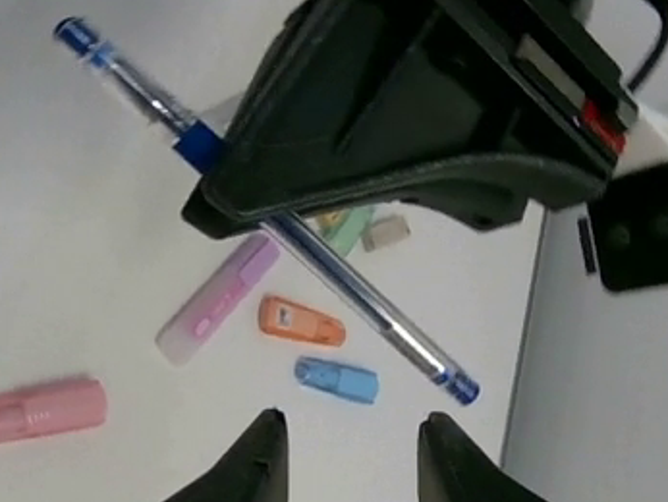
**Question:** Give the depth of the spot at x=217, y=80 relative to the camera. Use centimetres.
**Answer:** Depth: 54.2 cm.

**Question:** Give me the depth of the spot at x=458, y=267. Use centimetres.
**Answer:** It's roughly 74.5 cm from the lens.

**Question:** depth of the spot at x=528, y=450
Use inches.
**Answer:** The spot at x=528, y=450 sits about 32.4 in away.

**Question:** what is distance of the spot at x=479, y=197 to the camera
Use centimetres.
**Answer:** Depth: 25.4 cm.

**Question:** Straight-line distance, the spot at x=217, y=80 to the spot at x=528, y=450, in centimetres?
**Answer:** ~53.1 cm

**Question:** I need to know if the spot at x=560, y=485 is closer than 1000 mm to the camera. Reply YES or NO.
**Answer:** YES

